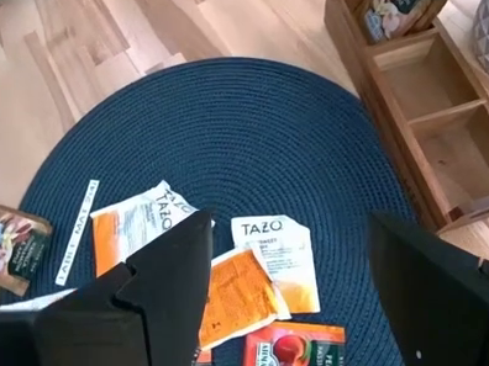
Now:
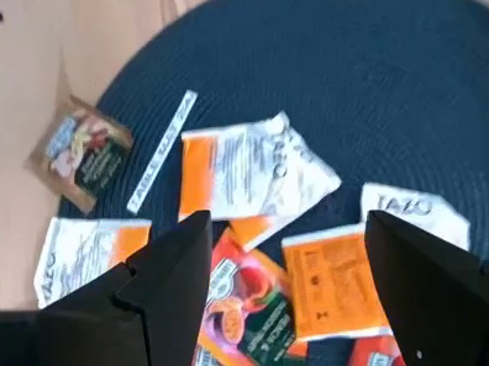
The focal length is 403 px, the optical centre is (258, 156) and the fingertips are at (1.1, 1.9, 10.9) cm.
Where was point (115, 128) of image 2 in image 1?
[36, 222]
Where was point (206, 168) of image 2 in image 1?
[112, 235]
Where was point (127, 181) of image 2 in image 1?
[52, 262]
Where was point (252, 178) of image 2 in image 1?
[147, 234]
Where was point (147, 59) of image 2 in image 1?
[54, 163]
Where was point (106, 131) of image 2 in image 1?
[29, 225]
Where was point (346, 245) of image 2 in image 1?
[225, 267]
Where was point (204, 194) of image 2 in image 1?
[113, 256]
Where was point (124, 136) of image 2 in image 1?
[44, 226]
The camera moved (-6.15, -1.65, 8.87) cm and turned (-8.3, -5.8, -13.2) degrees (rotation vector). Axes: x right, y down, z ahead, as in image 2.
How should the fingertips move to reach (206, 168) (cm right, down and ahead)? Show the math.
Same point in image 1: (112, 235)
Lens distortion: small
Corrected for the turn = (112, 235) rotated by (8.3, 5.8, 13.2) degrees = (151, 145)
Disparity in x = 151 - 206 = -55 px
Pixels from centre = 151 - 258 = -107 px
Depth = (focal length * move right - pixels from centre * move ahead) / disparity = (403 * (-6.15) - (-107) * 8.87) / (-55) = (-2478.45 - (-949.09)) / (-55) = -1529.36 / (-55) = 27.8 cm
Right of the camera = (x - centre x) * depth / focal length = (206 - 258) * 27.8 / 403 = -3.6 cm
Down from the camera = (y - centre y) * depth / focal length = (168 - 156) * 27.8 / 403 = 0.8 cm
From the fingertips = (right, down, depth) - fingertips = (-3.6, 0.8, 27.8) - (1.1, 1.9, 10.9) = (-4.7, -1.1, 16.9) cm
Is that point where the fingertips would close? no
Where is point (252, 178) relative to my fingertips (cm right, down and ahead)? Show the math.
Same point in image 1: (147, 234)
Lens distortion: small
Corrected for the turn = (147, 234) rotated by (8.3, 5.8, 13.2) degrees = (183, 152)
Disparity in x = 183 - 252 = -69 px
Pixels from centre = 183 - 258 = -75 px
Depth = (focal length * move right - pixels from centre * move ahead) / disparity = (403 * (-6.15) - (-75) * 8.87) / (-69) = (-2478.45 - (-665.25)) / (-69) = -1813.2 / (-69) = 26.3 cm
Right of the camera = (x - centre x) * depth / focal length = (252 - 258) * 26.3 / 403 = -0.4 cm
Down from the camera = (y - centre y) * depth / focal length = (178 - 156) * 26.3 / 403 = 1.4 cm
From the fingertips = (right, down, depth) - fingertips = (-0.4, 1.4, 26.3) - (1.1, 1.9, 10.9) = (-1.5, -0.5, 15.4) cm
Is that point where the fingertips would close? no
